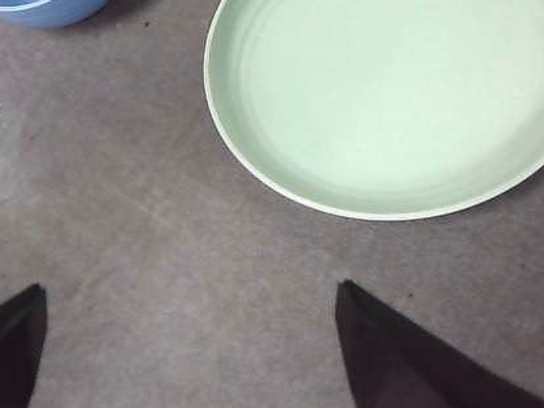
<question>which way to nudge the arm for the green plate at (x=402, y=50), left or right</question>
<answer>right</answer>
<question>Please tell me the depth of the green plate as seen from the camera. Measure in millimeters. Leave out the unit.</question>
<answer>336</answer>
